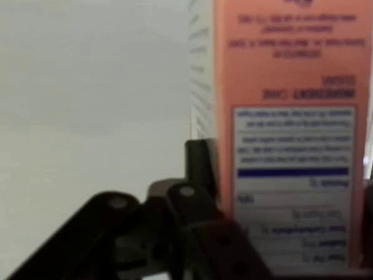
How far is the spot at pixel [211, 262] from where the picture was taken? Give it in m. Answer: 0.091 m.
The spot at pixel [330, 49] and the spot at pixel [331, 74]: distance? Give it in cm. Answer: 0.6 cm.
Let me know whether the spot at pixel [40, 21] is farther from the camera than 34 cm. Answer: Yep.
